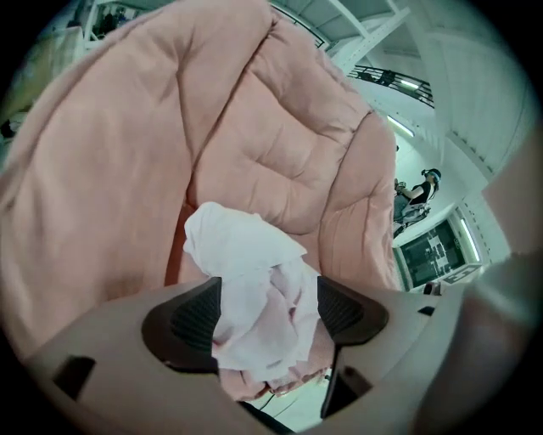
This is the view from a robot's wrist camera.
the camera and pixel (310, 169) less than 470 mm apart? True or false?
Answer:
True
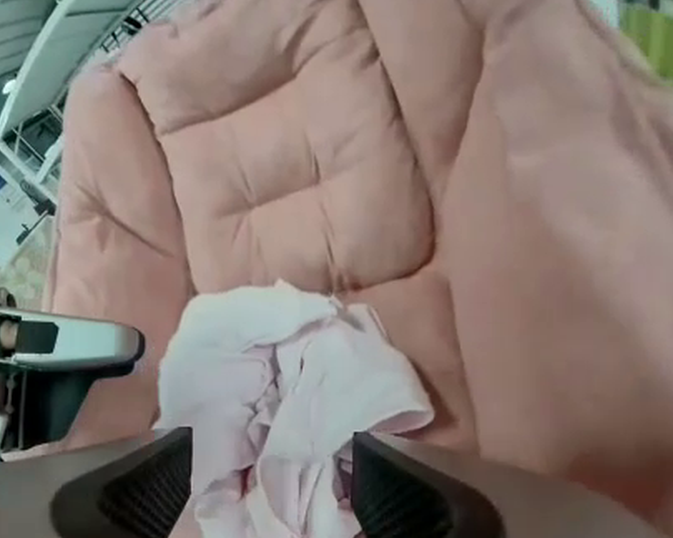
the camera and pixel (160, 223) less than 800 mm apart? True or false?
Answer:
True
